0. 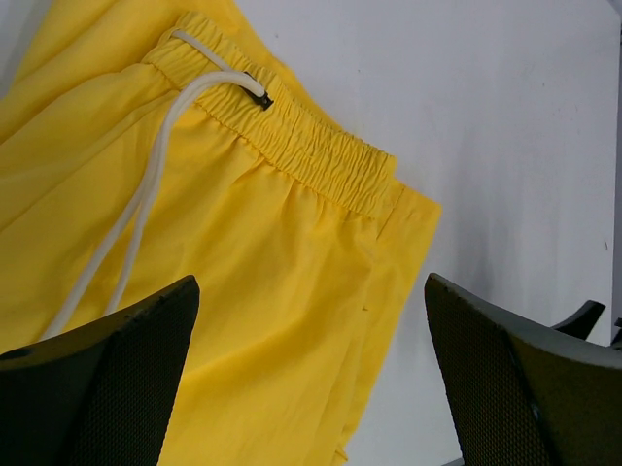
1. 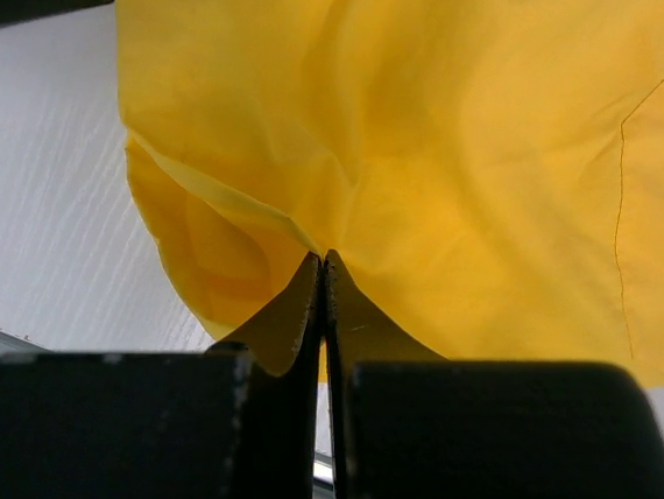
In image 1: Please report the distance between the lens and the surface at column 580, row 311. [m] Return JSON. {"result_m": 0.220}
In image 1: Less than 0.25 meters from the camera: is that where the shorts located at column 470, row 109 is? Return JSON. {"result": true}
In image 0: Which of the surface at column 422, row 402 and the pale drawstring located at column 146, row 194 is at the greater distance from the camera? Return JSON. {"result": "surface at column 422, row 402"}
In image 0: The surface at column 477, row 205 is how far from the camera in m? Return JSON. {"result_m": 0.422}
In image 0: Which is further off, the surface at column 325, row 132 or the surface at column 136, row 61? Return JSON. {"result": "surface at column 325, row 132"}
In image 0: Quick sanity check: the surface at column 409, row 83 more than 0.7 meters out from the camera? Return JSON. {"result": false}
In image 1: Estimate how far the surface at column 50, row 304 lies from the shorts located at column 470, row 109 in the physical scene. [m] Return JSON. {"result_m": 0.211}
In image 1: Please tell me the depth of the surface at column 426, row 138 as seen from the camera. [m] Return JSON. {"result_m": 0.205}
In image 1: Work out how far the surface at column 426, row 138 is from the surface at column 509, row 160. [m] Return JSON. {"result_m": 0.039}
